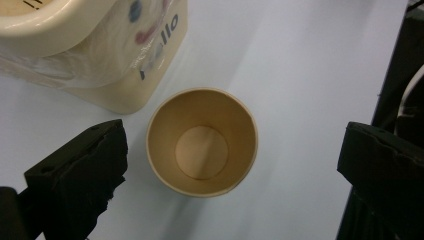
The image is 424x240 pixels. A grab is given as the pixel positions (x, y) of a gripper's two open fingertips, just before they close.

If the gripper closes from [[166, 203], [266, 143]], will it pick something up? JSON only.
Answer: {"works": true}

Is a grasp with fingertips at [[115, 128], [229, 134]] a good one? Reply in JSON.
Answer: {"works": false, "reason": "blocked"}

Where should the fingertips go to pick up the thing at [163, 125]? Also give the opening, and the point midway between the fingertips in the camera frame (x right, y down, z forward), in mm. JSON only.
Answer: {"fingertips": [[143, 165], [260, 164]], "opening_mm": 90, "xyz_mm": [-7, 34, 166]}

